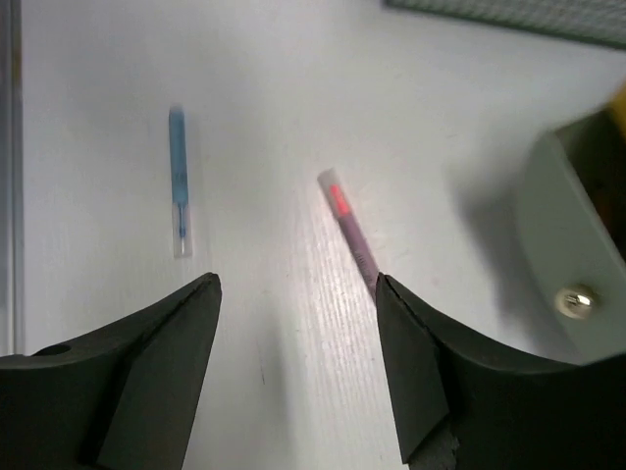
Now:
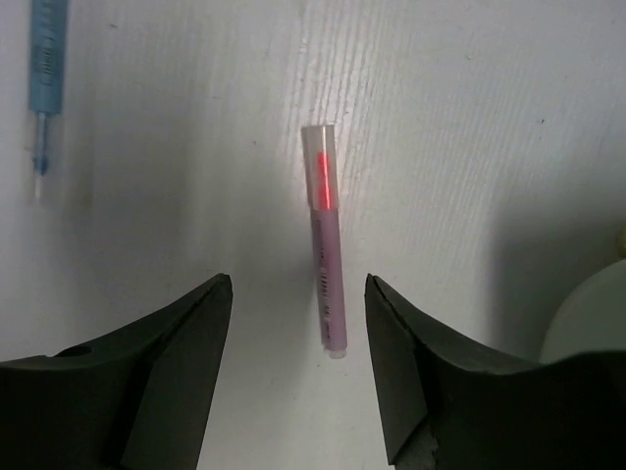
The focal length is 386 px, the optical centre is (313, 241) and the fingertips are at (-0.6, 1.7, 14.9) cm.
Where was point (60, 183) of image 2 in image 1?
[191, 242]
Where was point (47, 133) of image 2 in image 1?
[183, 214]
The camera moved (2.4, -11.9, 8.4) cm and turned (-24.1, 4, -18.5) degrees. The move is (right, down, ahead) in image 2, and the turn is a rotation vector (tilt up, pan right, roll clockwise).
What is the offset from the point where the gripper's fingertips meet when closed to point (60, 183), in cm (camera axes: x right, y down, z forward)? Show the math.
Match in image 1: (191, 242)
Lens distortion: small
Corrected for the turn = (191, 242) rotated by (24.1, -4, 18.5) degrees = (180, 18)
Parallax in y = 18 − 183 = -165 px
Pixels from centre = 18 − 241 = -223 px
Depth = (focal length × move down − pixels from centre × move ahead) ÷ parallax = (386 × (-11.9) − (-223) × 8.4) ÷ (-165) = (-4593.4 − (-1873.2)) ÷ (-165) = -2720.2 ÷ (-165) = 16.5 cm
Right of the camera ≈ -11.0 cm
Down from the camera ≈ -2.5 cm
Offset = (right, down, depth) − fingertips = (-11.0, -2.5, 16.5) − (-0.6, 1.7, 14.9) = (-10.4, -4.2, 1.6) cm
Would closing now pinch that exact spot? no
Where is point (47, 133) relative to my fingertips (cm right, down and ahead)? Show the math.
Match in image 1: (183, 214)
Lens distortion: small
Corrected for the turn = (183, 214) rotated by (24.1, -4, 18.5) degrees = (177, -22)
Parallax in y = -22 − 133 = -155 px
Pixels from centre = -22 − 241 = -263 px
Depth = (focal length × move down − pixels from centre × move ahead) ÷ parallax = (386 × (-11.9) − (-263) × 8.4) ÷ (-155) = (-4593.4 − (-2209.2)) ÷ (-155) = -2384.2 ÷ (-155) = 15.4 cm
Right of the camera ≈ -10.8 cm
Down from the camera ≈ -4.4 cm
Offset = (right, down, depth) − fingertips = (-10.8, -4.4, 15.4) − (-0.6, 1.7, 14.9) = (-10.2, -6.1, 0.5) cm
Would closing now pinch that exact spot? no
